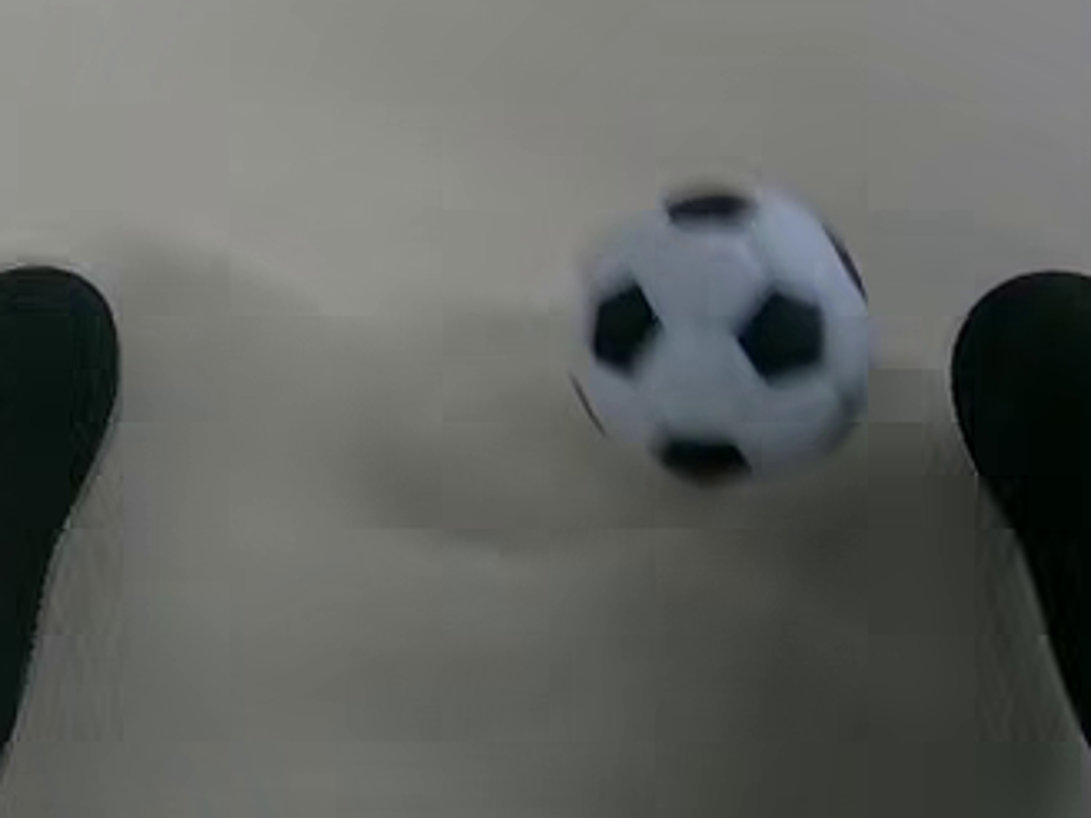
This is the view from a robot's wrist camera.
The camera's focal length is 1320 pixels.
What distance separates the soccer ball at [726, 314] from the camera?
Approximately 8.9 cm
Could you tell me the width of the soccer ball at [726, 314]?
Approximately 2.0 cm
